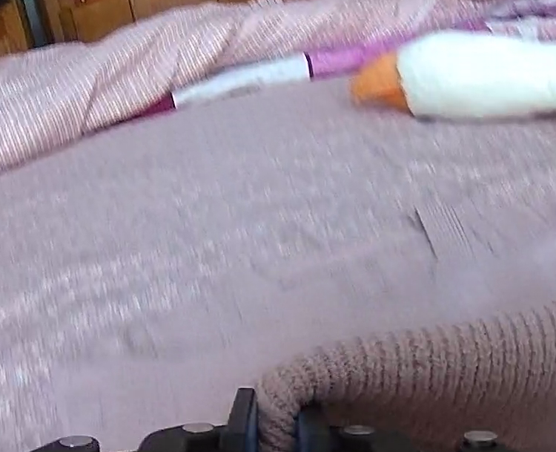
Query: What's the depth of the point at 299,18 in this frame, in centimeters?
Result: ~113.7 centimeters
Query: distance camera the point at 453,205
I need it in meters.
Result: ~0.505 meters
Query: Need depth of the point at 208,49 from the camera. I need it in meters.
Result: ~1.103 meters
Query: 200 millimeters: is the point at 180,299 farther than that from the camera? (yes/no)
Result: yes
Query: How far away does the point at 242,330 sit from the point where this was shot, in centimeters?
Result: ~39.3 centimeters
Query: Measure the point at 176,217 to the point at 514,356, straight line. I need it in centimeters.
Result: ~50.7 centimeters
